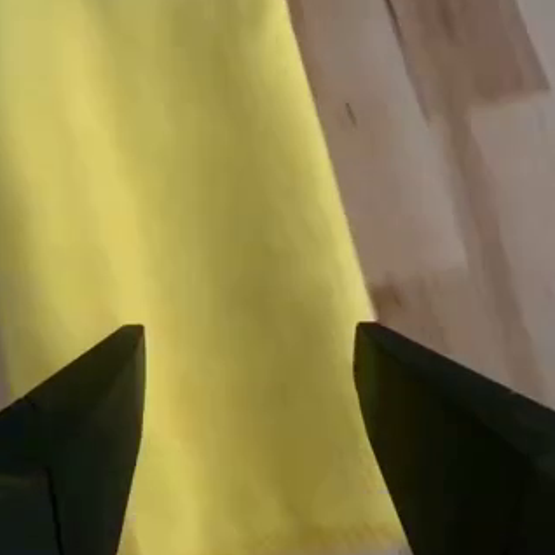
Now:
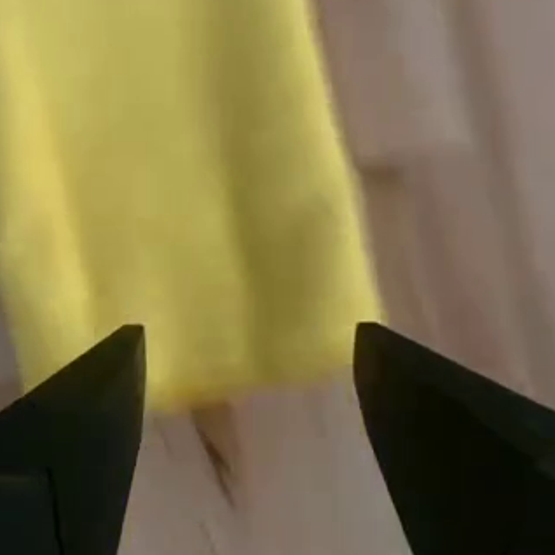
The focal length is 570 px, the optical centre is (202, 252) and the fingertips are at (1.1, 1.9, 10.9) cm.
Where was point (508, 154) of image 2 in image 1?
[504, 273]
